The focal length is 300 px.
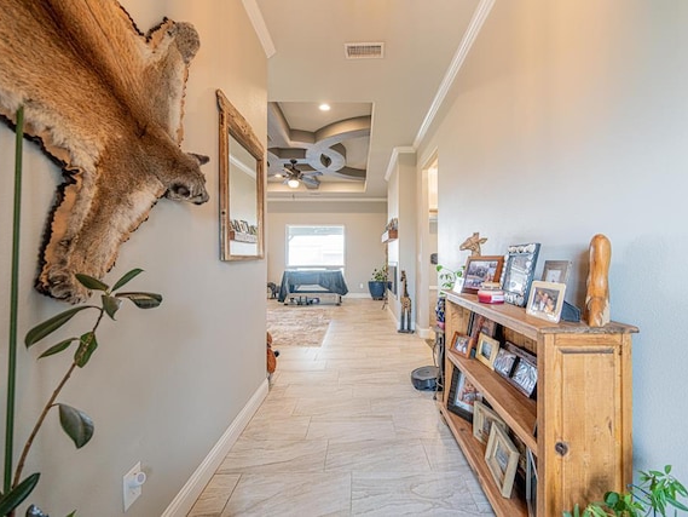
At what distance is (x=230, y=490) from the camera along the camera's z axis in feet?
4.86

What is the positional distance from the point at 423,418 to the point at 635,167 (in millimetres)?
1831

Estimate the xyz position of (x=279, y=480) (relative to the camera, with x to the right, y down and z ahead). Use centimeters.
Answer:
(-32, 111, 154)

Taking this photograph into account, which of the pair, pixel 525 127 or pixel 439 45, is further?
pixel 439 45

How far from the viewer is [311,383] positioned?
266 cm

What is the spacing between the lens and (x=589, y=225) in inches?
43.0

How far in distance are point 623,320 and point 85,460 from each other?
5.64 feet

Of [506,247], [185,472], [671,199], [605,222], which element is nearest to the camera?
[671,199]

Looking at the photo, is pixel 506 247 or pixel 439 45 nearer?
pixel 506 247

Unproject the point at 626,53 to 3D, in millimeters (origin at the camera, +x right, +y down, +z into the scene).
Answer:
(924, -666, 925)

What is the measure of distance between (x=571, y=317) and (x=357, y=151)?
17.5 feet

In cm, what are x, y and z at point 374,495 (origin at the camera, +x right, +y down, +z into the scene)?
(15, 112, 141)

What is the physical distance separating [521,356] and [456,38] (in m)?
2.33

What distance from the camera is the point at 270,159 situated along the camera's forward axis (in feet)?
18.2

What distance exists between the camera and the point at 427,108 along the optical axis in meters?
3.33

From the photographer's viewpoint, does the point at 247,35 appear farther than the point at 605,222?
Yes

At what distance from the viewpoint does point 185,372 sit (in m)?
1.38

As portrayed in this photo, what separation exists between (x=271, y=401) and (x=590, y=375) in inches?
82.1

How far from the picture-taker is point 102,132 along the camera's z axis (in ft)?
2.75

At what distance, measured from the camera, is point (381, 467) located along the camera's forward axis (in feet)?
5.21

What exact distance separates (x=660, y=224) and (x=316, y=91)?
9.85 feet

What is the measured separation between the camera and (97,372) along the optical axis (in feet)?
3.07

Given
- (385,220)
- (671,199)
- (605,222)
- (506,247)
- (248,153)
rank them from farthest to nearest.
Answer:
(385,220), (248,153), (506,247), (605,222), (671,199)
